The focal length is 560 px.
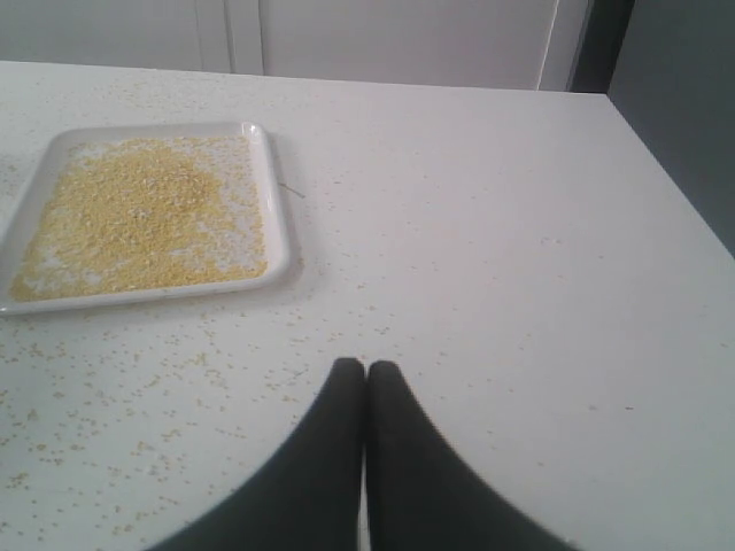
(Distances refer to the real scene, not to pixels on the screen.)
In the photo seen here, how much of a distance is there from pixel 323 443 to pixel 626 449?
26.7 centimetres

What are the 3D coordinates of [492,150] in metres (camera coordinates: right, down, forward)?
(0.124, -0.098, 0.559)

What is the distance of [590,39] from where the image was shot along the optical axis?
0.96m

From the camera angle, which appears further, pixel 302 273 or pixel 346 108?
pixel 346 108

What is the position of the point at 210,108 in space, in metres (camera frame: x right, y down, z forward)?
(-0.168, -0.153, 0.613)

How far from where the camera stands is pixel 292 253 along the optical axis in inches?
16.45

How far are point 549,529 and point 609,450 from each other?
5.9 centimetres

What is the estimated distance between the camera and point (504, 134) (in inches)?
23.15

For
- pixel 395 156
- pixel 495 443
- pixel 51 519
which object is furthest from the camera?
pixel 395 156

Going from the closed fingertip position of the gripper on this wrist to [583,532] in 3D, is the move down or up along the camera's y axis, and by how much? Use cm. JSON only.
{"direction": "down", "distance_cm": 9.7}

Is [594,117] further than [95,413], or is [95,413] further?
[594,117]

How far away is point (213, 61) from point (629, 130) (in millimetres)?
708

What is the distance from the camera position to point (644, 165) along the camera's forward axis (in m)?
0.54

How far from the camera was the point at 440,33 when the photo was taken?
97.4cm

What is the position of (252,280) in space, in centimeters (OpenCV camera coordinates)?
(-7.8, 2.0, 38.4)

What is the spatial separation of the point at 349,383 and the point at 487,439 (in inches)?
8.62

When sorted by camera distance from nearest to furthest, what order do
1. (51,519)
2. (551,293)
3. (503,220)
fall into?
1. (51,519)
2. (551,293)
3. (503,220)

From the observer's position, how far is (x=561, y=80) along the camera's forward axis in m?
1.02

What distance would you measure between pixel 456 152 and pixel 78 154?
0.35 m

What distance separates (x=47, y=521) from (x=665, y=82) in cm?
92.2

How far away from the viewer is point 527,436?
30.0 cm

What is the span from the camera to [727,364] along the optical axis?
1.133 feet

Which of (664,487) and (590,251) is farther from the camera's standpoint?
(590,251)

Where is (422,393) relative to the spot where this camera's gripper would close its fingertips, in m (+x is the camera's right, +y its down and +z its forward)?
(0.032, 0.049, 0.200)

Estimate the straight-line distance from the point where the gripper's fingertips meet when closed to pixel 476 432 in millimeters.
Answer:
201

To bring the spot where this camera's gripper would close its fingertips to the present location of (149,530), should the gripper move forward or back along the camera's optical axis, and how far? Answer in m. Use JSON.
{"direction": "forward", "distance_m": 0.135}

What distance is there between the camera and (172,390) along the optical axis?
0.32 meters
